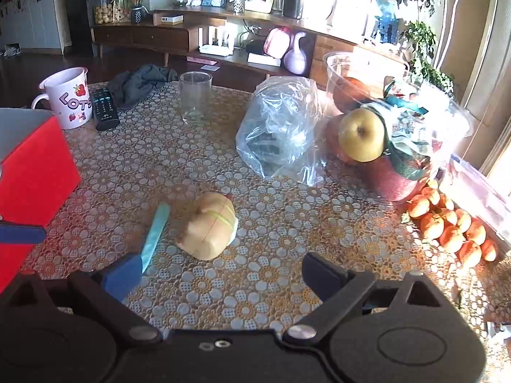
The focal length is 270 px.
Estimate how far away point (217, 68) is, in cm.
188.1
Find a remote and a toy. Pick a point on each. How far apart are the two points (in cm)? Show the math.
Remote: pixel (105, 108), depth ~ 44.5 cm
Toy: pixel (209, 231), depth ~ 23.7 cm
Offset across the image ~ 28.0 cm
Depth offset = 44.5 - 23.7 = 20.8 cm
Distance = sqrt(offset across the image**2 + depth offset**2) = sqrt(28.0**2 + 20.8**2) = 34.9 cm
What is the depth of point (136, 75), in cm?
47.8
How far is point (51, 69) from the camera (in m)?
2.078
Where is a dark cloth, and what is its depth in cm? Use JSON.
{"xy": [143, 83], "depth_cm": 50.2}
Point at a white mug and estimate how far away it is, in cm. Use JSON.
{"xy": [68, 97], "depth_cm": 38.9}
